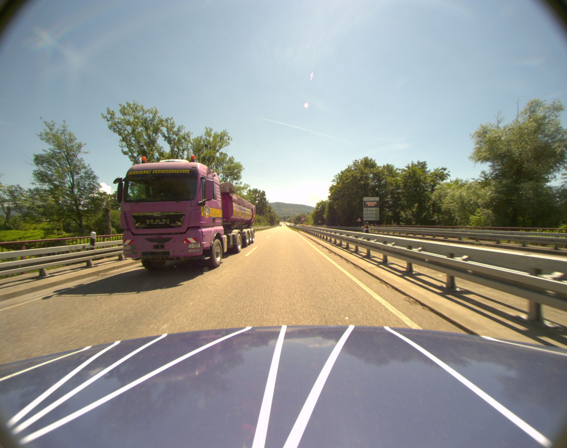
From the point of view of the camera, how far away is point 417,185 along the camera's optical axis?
3024 centimetres

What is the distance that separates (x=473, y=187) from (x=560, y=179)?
10.1m

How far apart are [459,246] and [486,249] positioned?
206 centimetres

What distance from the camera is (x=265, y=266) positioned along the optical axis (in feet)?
25.5

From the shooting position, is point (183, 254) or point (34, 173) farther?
point (34, 173)

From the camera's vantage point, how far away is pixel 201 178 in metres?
6.23

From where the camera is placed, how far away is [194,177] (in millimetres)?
6060

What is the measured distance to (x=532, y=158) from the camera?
2171cm

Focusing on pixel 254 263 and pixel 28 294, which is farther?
pixel 254 263

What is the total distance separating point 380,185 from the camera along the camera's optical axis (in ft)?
122

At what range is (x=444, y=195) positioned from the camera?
26945mm

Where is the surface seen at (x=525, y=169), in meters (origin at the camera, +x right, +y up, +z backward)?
(26.61, 6.24, -21.98)

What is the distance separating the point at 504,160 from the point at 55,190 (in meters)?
72.5

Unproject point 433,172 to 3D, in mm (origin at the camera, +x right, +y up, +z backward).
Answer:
(23838, 8566, -31818)

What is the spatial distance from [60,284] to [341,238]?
38.3ft

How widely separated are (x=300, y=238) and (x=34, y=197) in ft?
157

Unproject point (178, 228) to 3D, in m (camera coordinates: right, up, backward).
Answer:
(-3.13, -0.06, -5.87)

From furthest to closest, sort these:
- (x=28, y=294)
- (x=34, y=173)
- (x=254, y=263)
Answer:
1. (x=34, y=173)
2. (x=254, y=263)
3. (x=28, y=294)

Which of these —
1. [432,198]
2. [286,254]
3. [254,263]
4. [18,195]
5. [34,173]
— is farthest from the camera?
[34,173]

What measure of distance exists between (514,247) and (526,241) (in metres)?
1.40

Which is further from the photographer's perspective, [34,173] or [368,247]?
[34,173]

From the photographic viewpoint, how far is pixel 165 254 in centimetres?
588

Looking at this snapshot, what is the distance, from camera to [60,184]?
3782cm
